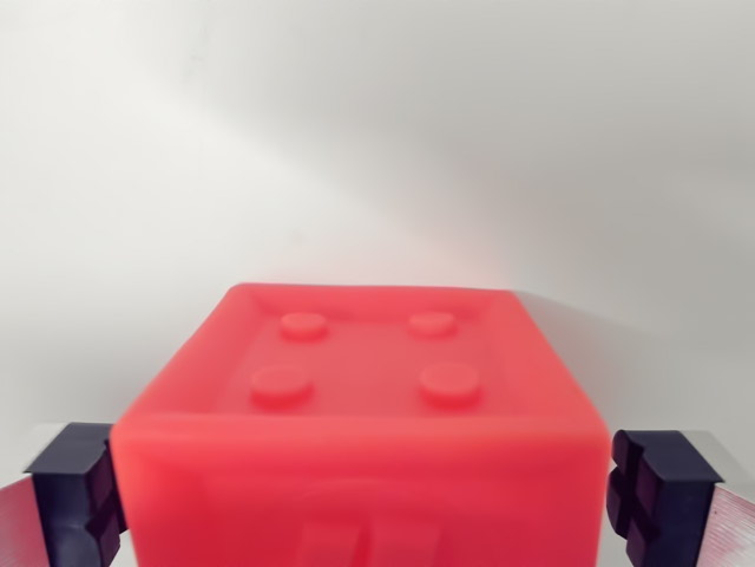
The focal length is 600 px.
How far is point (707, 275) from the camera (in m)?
0.113
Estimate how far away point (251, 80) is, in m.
0.103
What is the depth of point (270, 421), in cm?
6.8
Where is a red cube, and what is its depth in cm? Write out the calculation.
Position in the image: (328, 425)
Opposite edges: (116, 425), (603, 425)
Span in pixels = 603 - 116 = 487 px
Physical span: about 5.5 cm
Distance from the camera = focal length * physical span / span in pixels = 600 * 5.5 / 487 = 6.8 cm
